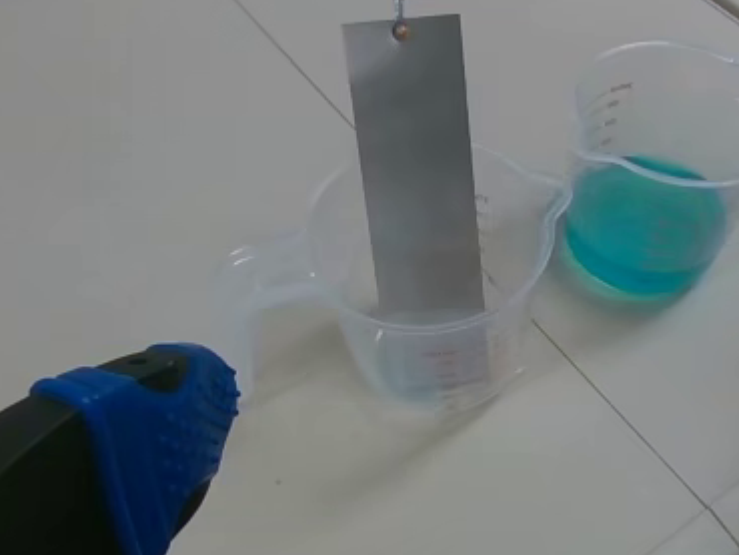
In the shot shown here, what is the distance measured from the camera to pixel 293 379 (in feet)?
1.166

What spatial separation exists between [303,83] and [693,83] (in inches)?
8.87

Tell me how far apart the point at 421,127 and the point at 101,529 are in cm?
24.1

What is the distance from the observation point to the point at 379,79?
30.1cm

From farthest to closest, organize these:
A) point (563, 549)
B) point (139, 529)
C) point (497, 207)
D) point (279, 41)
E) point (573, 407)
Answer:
1. point (279, 41)
2. point (497, 207)
3. point (573, 407)
4. point (563, 549)
5. point (139, 529)

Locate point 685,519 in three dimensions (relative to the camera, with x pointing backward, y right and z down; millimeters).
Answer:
(-300, 128, 98)

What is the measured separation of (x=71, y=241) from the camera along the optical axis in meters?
0.418

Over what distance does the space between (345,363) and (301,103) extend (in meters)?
0.182

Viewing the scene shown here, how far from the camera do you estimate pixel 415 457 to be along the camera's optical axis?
0.328 meters

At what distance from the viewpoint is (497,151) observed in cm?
44.1

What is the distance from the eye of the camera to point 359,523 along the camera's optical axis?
311 mm

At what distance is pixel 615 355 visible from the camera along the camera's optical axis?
1.156 feet

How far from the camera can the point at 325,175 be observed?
43.7 cm

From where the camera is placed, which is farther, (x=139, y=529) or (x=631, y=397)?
(x=631, y=397)

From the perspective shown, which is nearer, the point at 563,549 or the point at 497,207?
the point at 563,549

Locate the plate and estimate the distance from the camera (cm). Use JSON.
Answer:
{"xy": [417, 161], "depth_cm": 31.4}

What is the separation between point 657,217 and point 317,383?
166 millimetres

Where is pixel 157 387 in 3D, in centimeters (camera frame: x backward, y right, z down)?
(-9.7, -2.5, 1.3)
